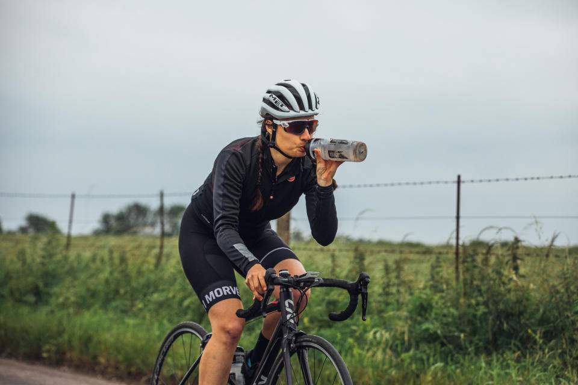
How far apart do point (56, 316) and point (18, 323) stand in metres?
0.51

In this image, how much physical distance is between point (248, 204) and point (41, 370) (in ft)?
16.1

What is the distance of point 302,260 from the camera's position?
8.90 metres

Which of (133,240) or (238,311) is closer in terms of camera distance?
(238,311)

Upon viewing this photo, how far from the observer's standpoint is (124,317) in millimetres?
9008

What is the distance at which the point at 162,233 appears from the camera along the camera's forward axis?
11.9m

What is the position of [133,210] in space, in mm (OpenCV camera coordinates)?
(-5874, 670, 22766)

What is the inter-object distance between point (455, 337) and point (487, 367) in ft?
2.22

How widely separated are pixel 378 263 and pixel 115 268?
4.99 m

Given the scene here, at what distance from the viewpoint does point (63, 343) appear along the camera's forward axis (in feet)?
26.1

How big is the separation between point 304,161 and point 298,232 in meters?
5.18

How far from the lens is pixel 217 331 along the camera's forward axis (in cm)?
370

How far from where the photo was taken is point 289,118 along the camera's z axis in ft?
12.1

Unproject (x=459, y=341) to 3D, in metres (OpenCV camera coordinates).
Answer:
(1.76, 1.55, 6.25)

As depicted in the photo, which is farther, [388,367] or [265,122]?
[388,367]

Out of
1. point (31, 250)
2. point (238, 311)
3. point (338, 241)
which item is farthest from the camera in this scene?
point (31, 250)

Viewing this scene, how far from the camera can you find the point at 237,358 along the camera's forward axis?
4.04 meters

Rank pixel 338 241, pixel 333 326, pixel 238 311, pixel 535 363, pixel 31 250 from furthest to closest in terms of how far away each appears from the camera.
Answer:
pixel 31 250 > pixel 338 241 > pixel 333 326 > pixel 535 363 > pixel 238 311

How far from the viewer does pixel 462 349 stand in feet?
20.5

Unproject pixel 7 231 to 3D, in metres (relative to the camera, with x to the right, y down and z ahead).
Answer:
(-11.36, 1.59, 24.34)

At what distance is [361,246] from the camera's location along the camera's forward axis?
28.4 feet

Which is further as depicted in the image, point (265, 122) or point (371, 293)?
point (371, 293)

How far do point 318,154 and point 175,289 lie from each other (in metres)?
6.22
